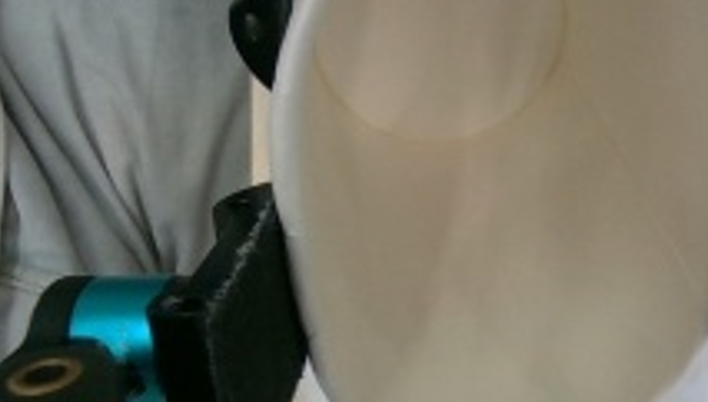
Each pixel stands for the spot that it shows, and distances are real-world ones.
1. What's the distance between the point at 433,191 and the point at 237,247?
Estimated: 6.5 centimeters.
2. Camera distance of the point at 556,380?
Roughly 10.1 centimeters from the viewpoint.
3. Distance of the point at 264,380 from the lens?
8.3 centimeters from the camera.
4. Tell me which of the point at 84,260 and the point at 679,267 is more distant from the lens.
The farther one is the point at 84,260.
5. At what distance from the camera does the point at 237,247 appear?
The depth is 8.2 centimeters.
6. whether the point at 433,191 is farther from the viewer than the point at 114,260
no
